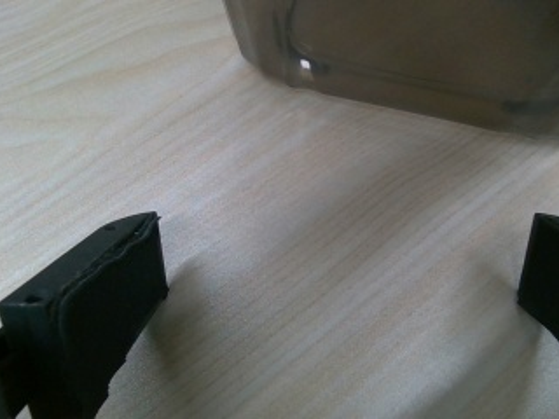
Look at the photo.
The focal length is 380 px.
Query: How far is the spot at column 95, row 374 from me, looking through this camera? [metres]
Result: It's roughly 0.065 m from the lens.
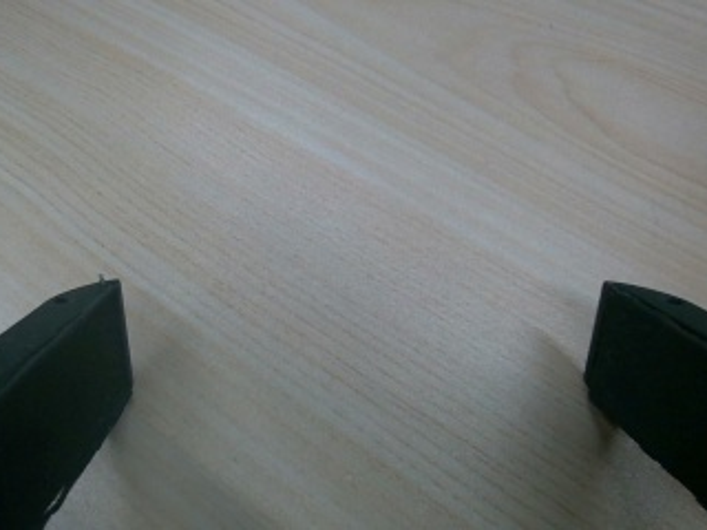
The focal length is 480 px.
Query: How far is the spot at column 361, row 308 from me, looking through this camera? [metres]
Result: It's roughly 0.106 m from the lens.
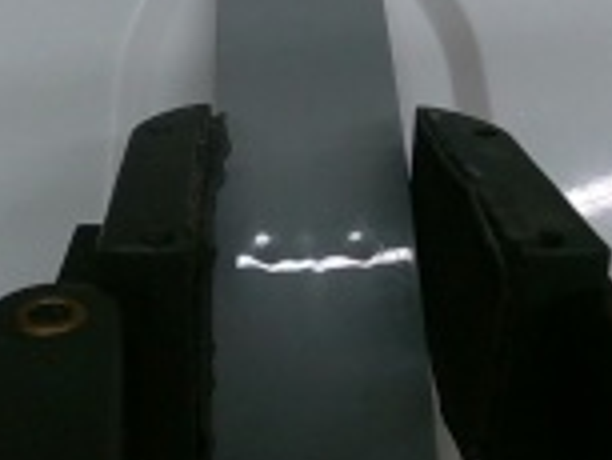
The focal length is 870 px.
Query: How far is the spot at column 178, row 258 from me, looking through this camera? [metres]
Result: It's roughly 0.074 m from the lens.
